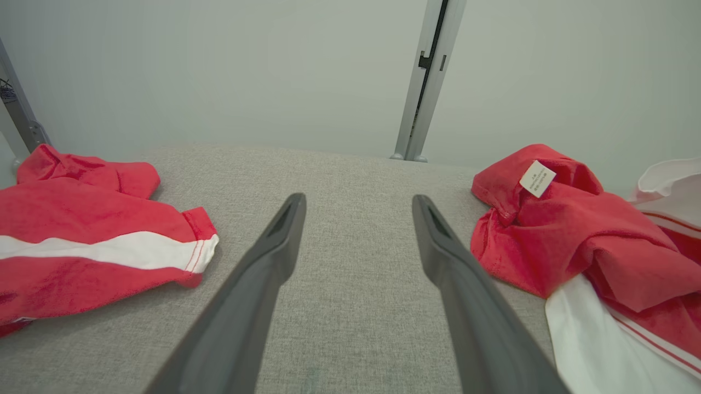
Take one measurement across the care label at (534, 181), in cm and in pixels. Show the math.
True size ≈ 2.5 cm
Endpoints: (528, 190), (546, 167)
Apparent size = sqrt((546 - 528)^2 + (190 - 167)^2) = 29 px
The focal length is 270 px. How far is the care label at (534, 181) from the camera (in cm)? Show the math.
Distance = focal length * true size / apparent size = 270 * 2.5 / 29 = 23.3 cm
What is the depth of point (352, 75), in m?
0.631
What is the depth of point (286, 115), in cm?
68.3
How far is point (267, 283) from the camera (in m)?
0.071
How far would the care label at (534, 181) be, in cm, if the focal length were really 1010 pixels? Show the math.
Distance = focal length * true size / apparent size = 1010 * 2.5 / 29 = 87.1 cm
